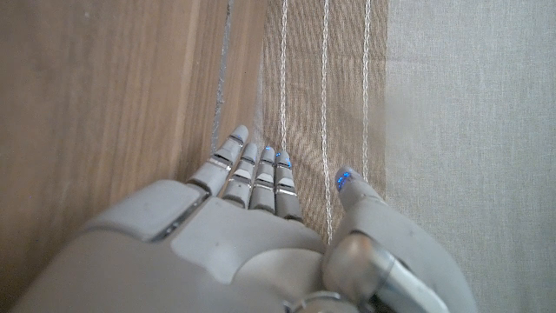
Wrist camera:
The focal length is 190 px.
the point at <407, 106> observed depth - 0.49 m
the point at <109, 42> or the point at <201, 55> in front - The point at <109, 42>
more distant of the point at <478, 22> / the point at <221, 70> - The point at <478, 22>
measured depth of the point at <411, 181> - 0.50 m
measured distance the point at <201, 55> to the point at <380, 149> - 0.46 m
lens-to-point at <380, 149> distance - 0.49 m
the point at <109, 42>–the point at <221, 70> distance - 0.15 m
